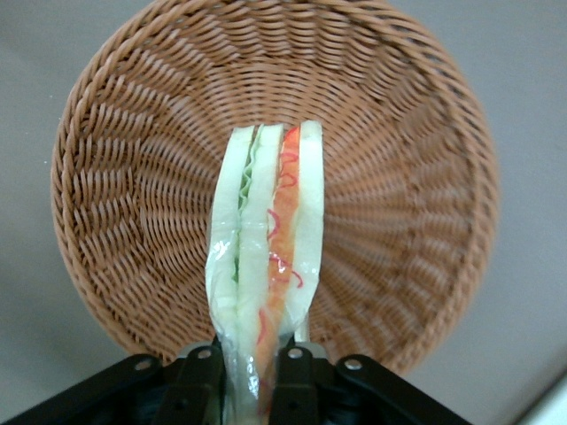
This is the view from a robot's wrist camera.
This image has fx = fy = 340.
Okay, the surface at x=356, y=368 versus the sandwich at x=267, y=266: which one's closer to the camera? surface at x=356, y=368
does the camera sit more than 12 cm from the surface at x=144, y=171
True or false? True
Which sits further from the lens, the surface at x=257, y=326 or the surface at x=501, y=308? surface at x=501, y=308
